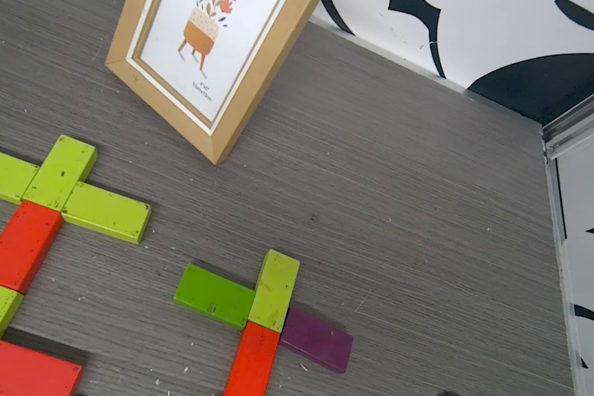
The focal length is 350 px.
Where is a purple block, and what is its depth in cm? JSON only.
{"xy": [317, 340], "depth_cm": 28.4}
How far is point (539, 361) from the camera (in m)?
0.347
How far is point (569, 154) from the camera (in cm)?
49.6
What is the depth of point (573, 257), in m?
0.443
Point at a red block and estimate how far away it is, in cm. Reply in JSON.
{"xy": [19, 375], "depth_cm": 22.8}
